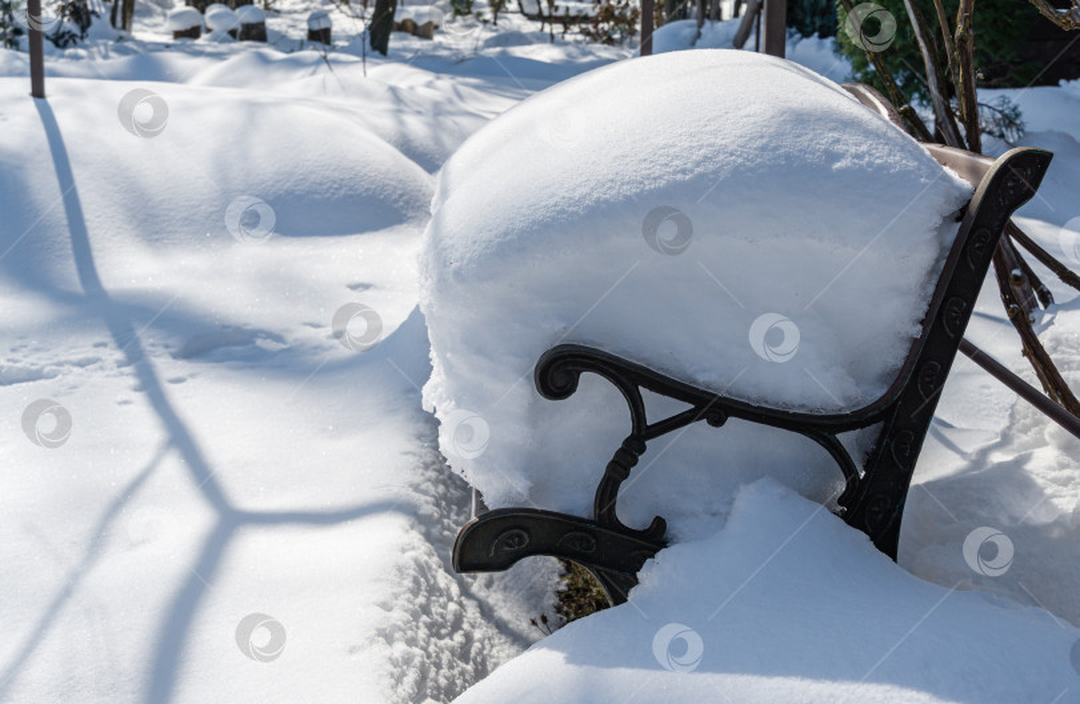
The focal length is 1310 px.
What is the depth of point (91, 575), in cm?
163.4
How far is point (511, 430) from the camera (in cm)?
134.4
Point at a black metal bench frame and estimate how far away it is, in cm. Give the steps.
Location: (864, 480)
Edge pixels: (459, 571), (1051, 155)
Apparent size = sqrt((1051 - 459)^2 + (571 - 155)^2) = 724 px
Real size ≈ 74.0 cm
Depth = focal length * real size / apparent size = 1310 * 74.0 / 724 = 133.9 cm
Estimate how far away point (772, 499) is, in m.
1.331
